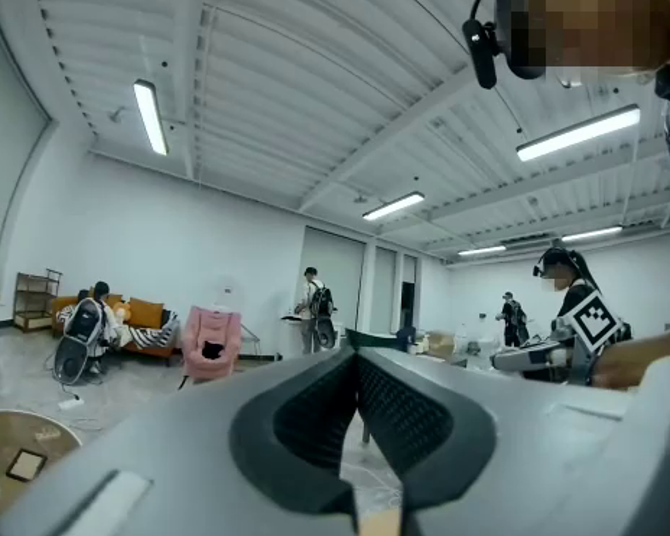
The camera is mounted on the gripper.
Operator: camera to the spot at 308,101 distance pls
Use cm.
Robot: 171.2 cm or so.
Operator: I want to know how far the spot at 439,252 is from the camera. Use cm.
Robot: About 515.2 cm from the camera.
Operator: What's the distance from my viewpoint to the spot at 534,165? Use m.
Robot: It's roughly 1.870 m from the lens.
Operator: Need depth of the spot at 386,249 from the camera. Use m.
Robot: It's 5.201 m away.
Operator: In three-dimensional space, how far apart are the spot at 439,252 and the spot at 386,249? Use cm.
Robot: approx 141.2 cm
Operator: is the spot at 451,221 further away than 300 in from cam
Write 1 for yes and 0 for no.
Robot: 0
